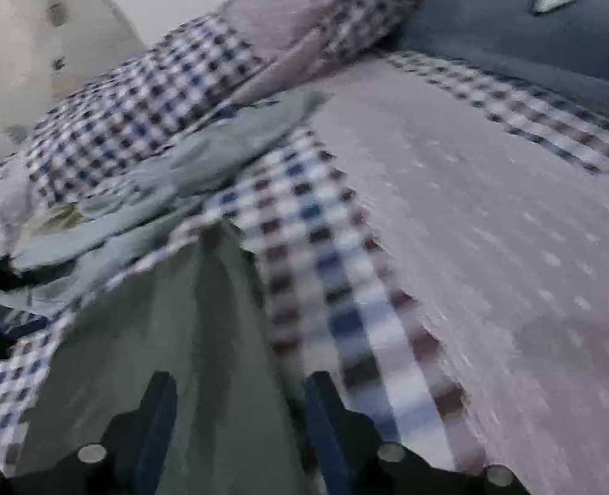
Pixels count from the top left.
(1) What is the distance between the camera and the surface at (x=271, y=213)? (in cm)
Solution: It's about 45.9 cm away.
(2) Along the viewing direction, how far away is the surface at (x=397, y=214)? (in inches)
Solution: Roughly 14.9 in.
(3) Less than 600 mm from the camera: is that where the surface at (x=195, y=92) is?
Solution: Nope
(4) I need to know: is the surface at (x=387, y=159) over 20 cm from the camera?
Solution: Yep
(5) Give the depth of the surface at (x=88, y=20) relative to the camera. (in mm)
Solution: 987 mm or so.
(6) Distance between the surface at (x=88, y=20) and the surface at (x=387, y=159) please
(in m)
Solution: About 1.199 m, straight-line.
